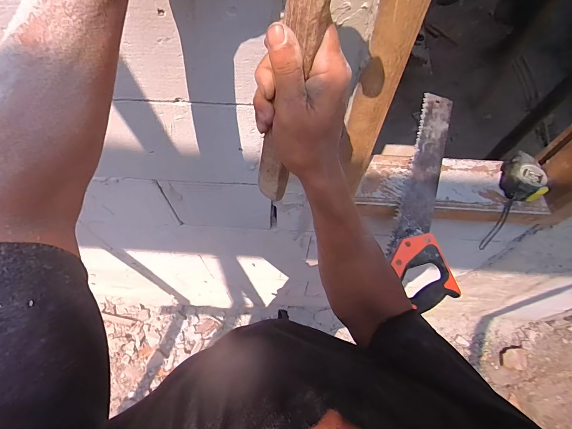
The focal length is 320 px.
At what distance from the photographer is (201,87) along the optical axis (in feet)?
1.386

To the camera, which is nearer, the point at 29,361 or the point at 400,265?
the point at 29,361

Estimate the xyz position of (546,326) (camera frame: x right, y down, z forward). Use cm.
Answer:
(111.0, 47.9, 134.4)

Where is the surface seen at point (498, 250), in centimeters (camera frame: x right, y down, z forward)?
(53.0, 8.9, 78.9)

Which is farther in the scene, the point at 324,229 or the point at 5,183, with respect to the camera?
the point at 324,229

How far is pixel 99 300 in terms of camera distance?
143.4cm

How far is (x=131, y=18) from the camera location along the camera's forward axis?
349 mm

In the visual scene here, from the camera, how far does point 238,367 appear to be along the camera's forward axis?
0.271 meters

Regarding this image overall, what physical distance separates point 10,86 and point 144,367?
142.4 centimetres

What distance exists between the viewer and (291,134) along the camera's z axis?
24.7 cm

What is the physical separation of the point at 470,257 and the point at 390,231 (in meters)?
0.436

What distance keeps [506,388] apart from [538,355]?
19.4cm

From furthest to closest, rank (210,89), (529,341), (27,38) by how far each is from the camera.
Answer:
(529,341) → (210,89) → (27,38)

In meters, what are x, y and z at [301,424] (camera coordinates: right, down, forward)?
(0.010, 0.135, 0.203)

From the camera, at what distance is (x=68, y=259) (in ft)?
0.743

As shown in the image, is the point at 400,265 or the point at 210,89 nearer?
the point at 210,89

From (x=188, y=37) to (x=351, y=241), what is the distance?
0.296 m

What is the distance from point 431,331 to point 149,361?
1.365 m

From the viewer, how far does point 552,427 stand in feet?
4.034

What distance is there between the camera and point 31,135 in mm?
221

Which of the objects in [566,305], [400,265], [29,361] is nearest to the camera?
[29,361]

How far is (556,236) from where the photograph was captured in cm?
70.9

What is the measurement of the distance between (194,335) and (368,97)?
1.321 metres
